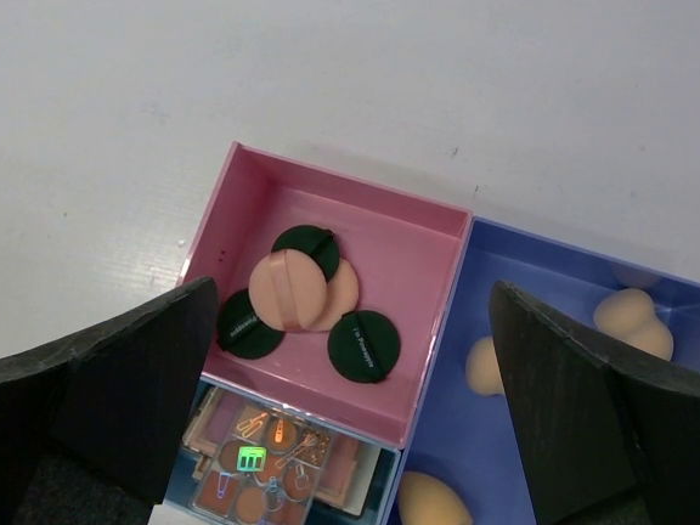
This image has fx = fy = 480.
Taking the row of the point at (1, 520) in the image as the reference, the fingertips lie above it.
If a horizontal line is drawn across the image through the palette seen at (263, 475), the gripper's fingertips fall above it.
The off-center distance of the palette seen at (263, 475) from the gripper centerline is 6cm to the left.
